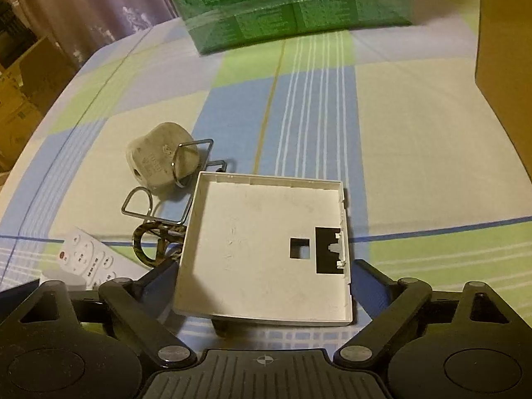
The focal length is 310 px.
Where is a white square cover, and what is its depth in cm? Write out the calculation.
Position in the image: (265, 247)
Edges: (183, 243), (348, 256)
Size in the image = √((348 - 183)² + (256 - 243)²) = 166 px
Real size ≈ 8.6 cm
Depth = focal length · real size / size in the image = 310 · 8.6 / 166 = 16.1 cm
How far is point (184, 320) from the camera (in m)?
0.168
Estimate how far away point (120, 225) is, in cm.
23.2
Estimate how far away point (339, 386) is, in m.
0.048
